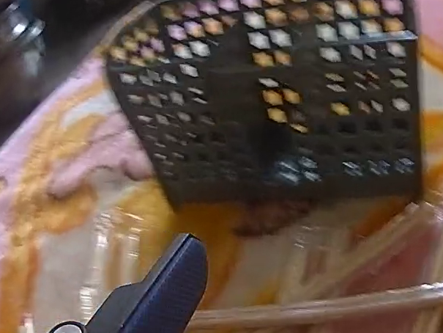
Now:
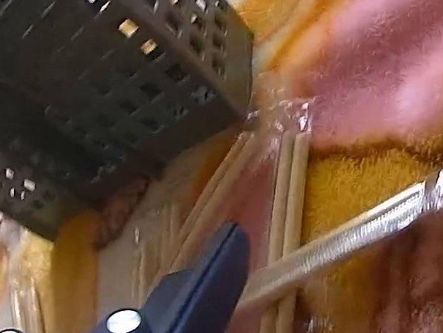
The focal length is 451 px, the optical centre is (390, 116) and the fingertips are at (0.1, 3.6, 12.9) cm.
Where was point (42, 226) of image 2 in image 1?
[172, 194]
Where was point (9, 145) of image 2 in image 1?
[226, 122]
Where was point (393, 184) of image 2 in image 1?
out of view
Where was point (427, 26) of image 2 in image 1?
out of view
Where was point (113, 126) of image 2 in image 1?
[326, 154]
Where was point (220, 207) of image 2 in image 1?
[394, 244]
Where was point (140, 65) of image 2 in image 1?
[384, 127]
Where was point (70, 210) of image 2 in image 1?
[217, 194]
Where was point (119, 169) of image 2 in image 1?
[302, 185]
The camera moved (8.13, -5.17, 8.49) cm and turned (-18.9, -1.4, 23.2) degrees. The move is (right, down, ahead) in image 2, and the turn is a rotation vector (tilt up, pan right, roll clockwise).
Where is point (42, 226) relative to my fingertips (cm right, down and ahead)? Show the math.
Match in image 1: (172, 194)
Lens distortion: too large to triangulate
Estimated depth ≈ 19.9 cm
Right of the camera ≈ -20.3 cm
Down from the camera ≈ 6.4 cm
Offset = (right, down, depth) - fingertips = (-20.3, 6.4, 19.9) - (0.1, 3.6, 12.9) = (-20.4, 2.8, 7.0) cm
If I closed now, would that point be between the fingertips? no
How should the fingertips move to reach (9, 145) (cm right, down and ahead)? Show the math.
Match in image 1: (226, 122)
Lens distortion: too large to triangulate
Estimated depth ≈ 14.8 cm
Right of the camera ≈ -17.1 cm
Down from the camera ≈ 1.3 cm
Offset = (right, down, depth) - fingertips = (-17.1, 1.3, 14.8) - (0.1, 3.6, 12.9) = (-17.2, -2.3, 1.9) cm
If I closed now, would that point be between the fingertips? no
